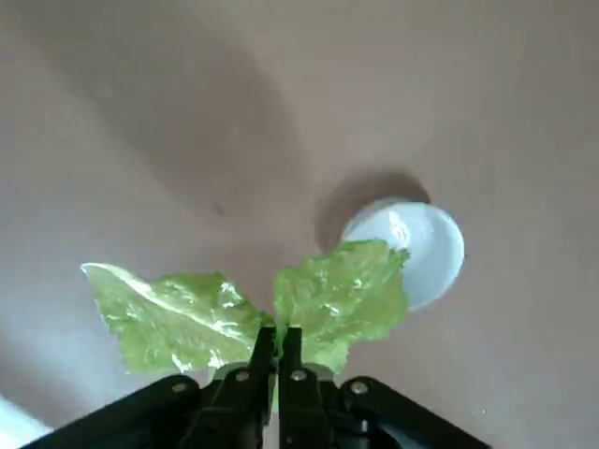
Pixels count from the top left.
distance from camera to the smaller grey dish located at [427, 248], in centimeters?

About 35.3 centimetres.

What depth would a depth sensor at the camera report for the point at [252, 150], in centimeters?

About 32.2 centimetres.

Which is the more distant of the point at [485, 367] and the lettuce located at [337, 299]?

The point at [485, 367].

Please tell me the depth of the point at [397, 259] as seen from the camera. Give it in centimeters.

About 16.7 centimetres.

